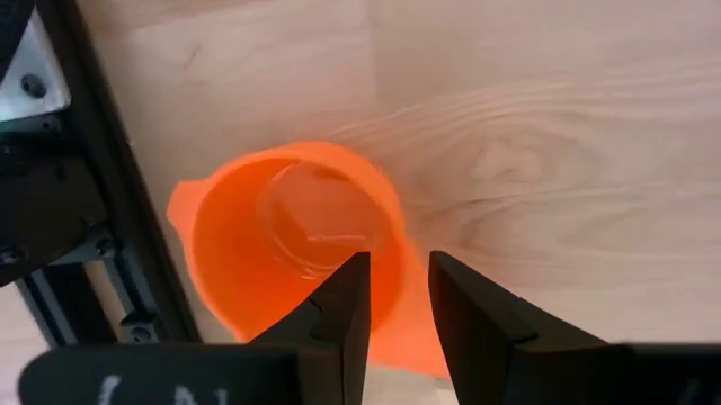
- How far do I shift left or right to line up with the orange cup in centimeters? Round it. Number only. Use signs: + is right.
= -4
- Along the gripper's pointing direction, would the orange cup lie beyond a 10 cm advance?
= no
